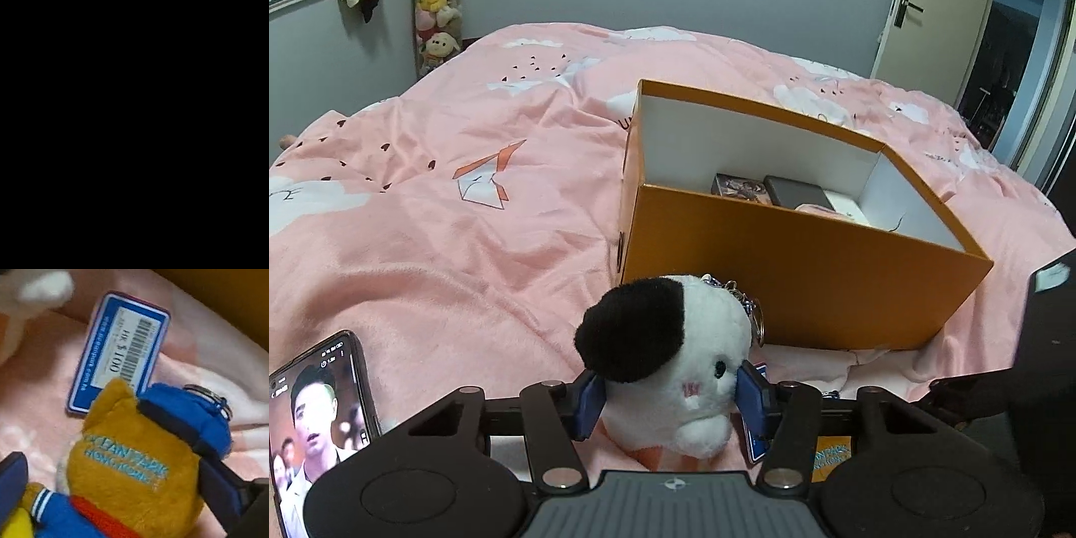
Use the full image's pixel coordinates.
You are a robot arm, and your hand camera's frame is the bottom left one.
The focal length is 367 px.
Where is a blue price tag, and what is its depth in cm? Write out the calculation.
Pixel: (120, 351)
Endpoints: (84, 349), (152, 370)
Size in the image = sqrt((152 - 84)^2 + (370 - 349)^2) = 71 px
True size ≈ 3.3 cm
Distance = focal length * true size / size in the image = 367 * 3.3 / 71 = 17.1 cm
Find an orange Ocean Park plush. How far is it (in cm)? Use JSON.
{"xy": [135, 482], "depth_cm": 13.0}
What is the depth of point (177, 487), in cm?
12.9
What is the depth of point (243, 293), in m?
0.170
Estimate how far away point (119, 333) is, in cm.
16.4
